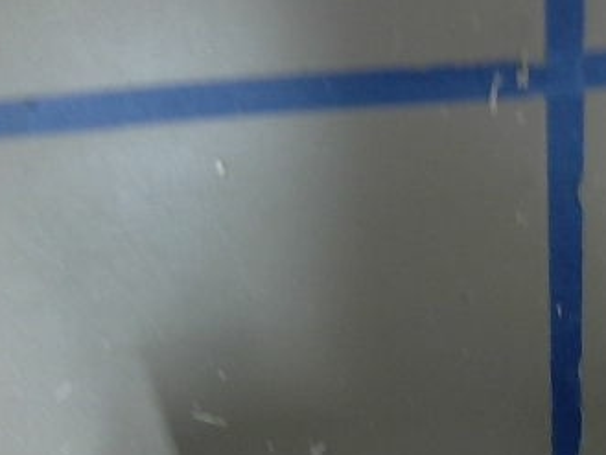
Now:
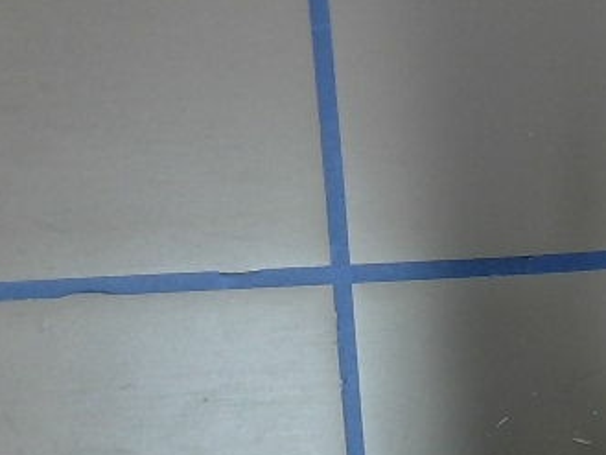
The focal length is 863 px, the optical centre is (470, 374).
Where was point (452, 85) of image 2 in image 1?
out of view
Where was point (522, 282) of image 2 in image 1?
[25, 150]
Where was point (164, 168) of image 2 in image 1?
out of view
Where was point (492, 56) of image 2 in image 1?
out of view
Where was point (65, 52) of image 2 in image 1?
out of view
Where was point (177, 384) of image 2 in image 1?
out of view
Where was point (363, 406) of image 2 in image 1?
out of view
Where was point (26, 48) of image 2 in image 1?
out of view
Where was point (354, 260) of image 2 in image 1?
out of view
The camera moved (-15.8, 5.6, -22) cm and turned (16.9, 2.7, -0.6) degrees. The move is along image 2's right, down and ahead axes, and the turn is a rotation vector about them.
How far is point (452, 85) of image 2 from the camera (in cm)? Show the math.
Same point in image 1: out of view, so can't triangulate
Depth by eye ≈ 42.9 cm
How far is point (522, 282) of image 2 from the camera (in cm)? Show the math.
Same point in image 1: (25, 150)
Lens distortion: small
With the camera's turn undone = (25, 150) rotated by (-16.9, -2.7, 0.6) degrees = (-11, 402)
Parallax in x = -11 - 522 = -533 px
Pixels from centre = -11 - 470 = -481 px
Depth = (focal length × move right - pixels from centre × move ahead) / parallax = (863 × (-15.8) - (-481) × (-22)) / (-533) = (-13635.4 - 10582) / (-533) = -24217.4 / (-533) = 45.4 cm
